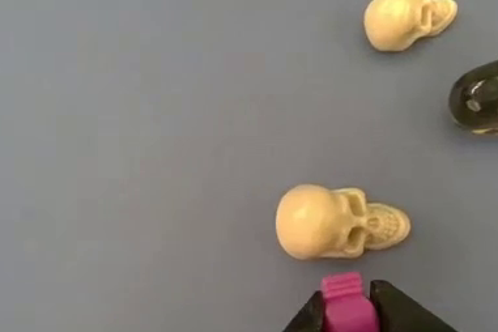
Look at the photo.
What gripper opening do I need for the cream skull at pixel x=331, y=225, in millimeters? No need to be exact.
approx. 17 mm
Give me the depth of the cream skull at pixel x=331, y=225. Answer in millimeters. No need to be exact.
approx. 102 mm
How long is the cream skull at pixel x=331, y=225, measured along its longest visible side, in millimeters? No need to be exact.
approx. 35 mm
